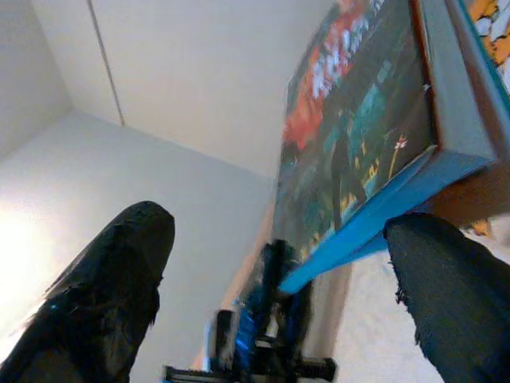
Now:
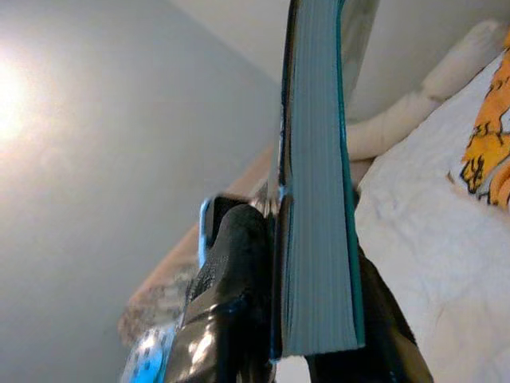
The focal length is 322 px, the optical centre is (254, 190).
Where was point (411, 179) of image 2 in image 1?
hidden
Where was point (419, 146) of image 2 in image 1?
hidden
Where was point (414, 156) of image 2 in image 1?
hidden
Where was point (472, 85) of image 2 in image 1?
hidden
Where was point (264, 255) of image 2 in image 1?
on the gripper
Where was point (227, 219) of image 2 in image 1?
on the gripper
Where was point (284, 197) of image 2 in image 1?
on the gripper
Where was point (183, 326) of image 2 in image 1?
on the gripper
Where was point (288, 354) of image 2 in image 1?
on the gripper
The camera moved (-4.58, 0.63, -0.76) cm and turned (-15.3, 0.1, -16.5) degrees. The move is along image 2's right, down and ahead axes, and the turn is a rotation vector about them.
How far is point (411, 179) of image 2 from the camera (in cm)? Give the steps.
In image 1: hidden, so can't triangulate
Depth ~ 94.3 cm
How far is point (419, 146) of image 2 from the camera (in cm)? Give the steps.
In image 1: hidden, so can't triangulate
Depth ~ 108.7 cm
